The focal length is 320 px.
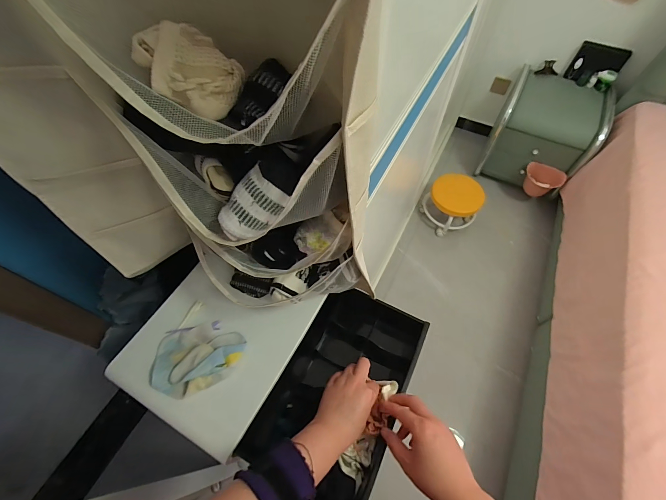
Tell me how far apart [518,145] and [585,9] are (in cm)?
63.3

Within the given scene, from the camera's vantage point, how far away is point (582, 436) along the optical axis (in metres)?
0.871

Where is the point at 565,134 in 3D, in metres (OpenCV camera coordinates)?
(1.117, -0.557, 1.515)

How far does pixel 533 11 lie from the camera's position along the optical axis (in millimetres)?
1566

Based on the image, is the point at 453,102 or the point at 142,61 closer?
the point at 142,61

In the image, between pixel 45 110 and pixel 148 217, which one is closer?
pixel 45 110

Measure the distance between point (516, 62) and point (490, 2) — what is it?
0.339m

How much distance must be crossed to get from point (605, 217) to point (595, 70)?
861 millimetres

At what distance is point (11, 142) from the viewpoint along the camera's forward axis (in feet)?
1.007

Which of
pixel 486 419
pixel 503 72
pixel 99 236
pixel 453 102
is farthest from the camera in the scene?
pixel 453 102

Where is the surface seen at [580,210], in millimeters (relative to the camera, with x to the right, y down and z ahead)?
(1098, -175, 1396)

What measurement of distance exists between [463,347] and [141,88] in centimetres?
147.2

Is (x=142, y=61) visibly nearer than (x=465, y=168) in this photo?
Yes

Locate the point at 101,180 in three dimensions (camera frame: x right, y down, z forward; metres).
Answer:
(-0.270, -0.081, 0.368)

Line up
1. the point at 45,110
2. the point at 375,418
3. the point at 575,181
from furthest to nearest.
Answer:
the point at 575,181 → the point at 375,418 → the point at 45,110

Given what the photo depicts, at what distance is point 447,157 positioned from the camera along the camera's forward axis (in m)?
2.129

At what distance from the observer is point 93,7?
9.06 inches

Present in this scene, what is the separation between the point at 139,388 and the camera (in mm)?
488

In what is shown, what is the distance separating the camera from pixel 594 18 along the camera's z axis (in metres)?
1.453

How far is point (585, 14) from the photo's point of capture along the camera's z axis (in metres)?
1.464

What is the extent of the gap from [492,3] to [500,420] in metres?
1.986

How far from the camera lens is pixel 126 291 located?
0.795m

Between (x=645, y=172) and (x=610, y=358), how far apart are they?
31.11 inches
